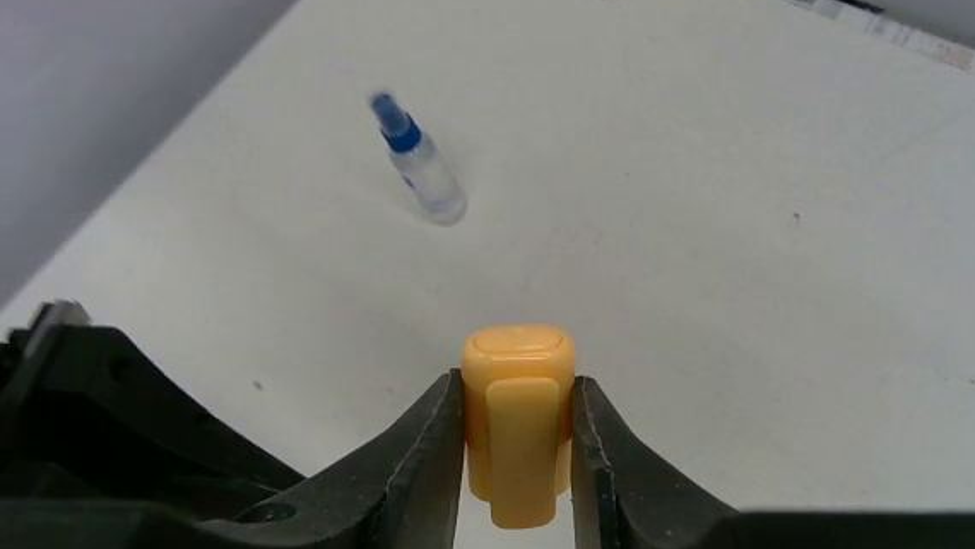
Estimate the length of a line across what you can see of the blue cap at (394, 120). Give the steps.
True size: about 4.1 cm
Opposite edges: (379, 93), (411, 150)
Size in pixels = sqrt((411 - 379)^2 + (150 - 93)^2) = 65 px
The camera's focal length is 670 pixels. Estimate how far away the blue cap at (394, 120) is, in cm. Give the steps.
Depth = focal length * true size / size in pixels = 670 * 4.1 / 65 = 42.3 cm
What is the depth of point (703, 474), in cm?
41.8
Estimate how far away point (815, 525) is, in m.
0.035
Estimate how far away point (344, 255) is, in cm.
52.4
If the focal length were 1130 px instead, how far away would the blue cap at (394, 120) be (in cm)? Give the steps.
Depth = focal length * true size / size in pixels = 1130 * 4.1 / 65 = 71.3 cm
